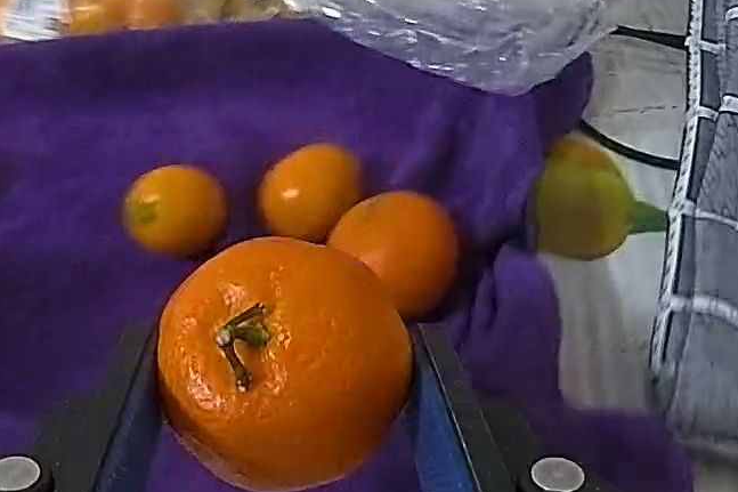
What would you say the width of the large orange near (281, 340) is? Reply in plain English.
The width of the large orange near (281, 340) is 3.9cm.
